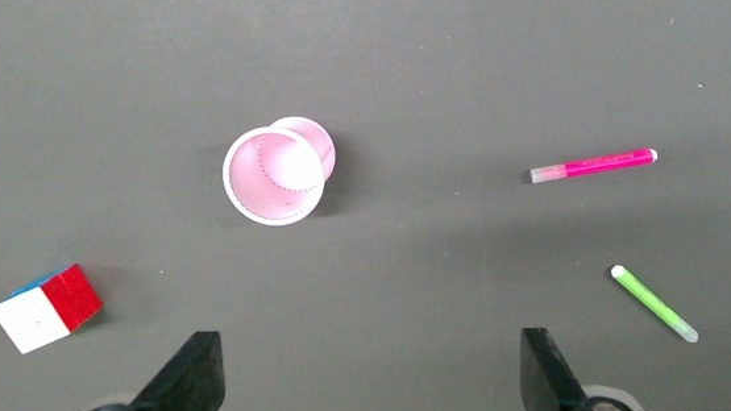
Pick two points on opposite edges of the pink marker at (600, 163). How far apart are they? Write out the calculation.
Real size ≈ 13.1 cm
Opposite edges: (532, 176), (656, 154)
Size in pixels = √((656 - 532)² + (176 - 154)²) = 126 px
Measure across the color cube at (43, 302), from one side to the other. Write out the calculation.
Real size ≈ 6.3 cm
Opposite edges: (32, 283), (64, 335)
Size in pixels = √((64 - 32)² + (335 - 283)²) = 61 px
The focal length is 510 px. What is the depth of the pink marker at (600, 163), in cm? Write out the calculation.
Depth = focal length · real size / size in pixels = 510 · 13.1 / 126 = 53.0 cm
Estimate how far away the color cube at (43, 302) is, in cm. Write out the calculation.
Depth = focal length · real size / size in pixels = 510 · 6.3 / 61 = 52.7 cm
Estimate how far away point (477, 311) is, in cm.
58.8
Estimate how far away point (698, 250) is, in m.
0.568
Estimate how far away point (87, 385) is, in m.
0.615
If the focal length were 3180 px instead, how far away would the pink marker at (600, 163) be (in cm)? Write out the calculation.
Depth = focal length · real size / size in pixels = 3180 · 13.1 / 126 = 330.6 cm
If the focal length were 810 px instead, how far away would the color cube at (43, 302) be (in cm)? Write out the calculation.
Depth = focal length · real size / size in pixels = 810 · 6.3 / 61 = 83.7 cm
